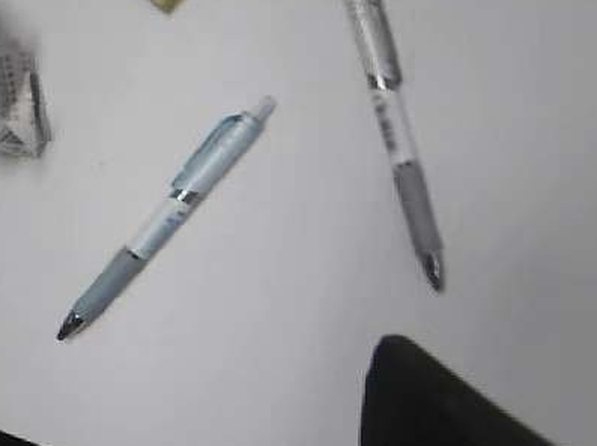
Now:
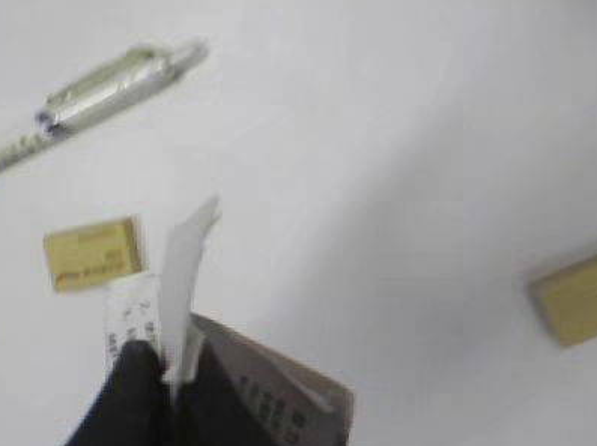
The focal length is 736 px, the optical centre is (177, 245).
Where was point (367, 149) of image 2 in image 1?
out of view
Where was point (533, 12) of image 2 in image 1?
out of view
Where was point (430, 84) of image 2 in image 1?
out of view
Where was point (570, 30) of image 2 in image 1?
out of view
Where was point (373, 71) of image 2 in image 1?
out of view
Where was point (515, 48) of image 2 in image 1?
out of view
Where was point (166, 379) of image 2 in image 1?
on the gripper
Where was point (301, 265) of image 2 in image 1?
out of view
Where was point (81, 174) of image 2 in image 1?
out of view
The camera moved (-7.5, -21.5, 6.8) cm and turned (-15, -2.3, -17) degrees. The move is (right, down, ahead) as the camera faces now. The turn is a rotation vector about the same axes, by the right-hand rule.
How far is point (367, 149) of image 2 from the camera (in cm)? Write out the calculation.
In image 1: out of view, so can't triangulate
Estimated depth ≈ 24.0 cm
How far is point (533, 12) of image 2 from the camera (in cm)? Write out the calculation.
In image 1: out of view, so can't triangulate
Estimated depth ≈ 21.9 cm
